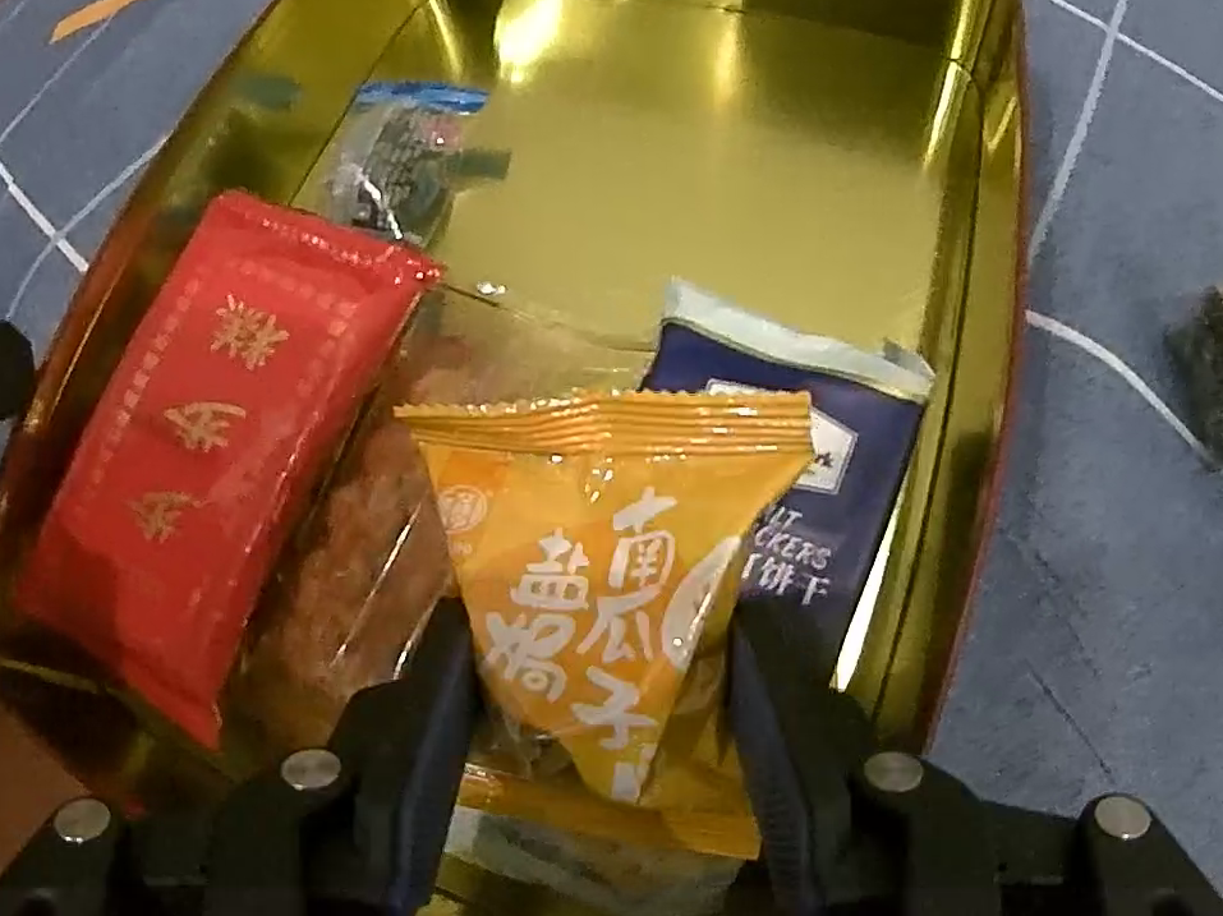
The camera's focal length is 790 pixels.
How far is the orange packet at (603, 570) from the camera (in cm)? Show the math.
True size ≈ 5.9 cm
Edge pixels: (603, 392), (603, 799)
Size in pixels = 799 - 392 = 407 px
Depth = focal length × true size / size in pixels = 790 × 5.9 / 407 = 11.5 cm
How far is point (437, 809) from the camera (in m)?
0.080
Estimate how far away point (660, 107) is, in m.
0.195
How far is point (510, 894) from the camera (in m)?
0.129
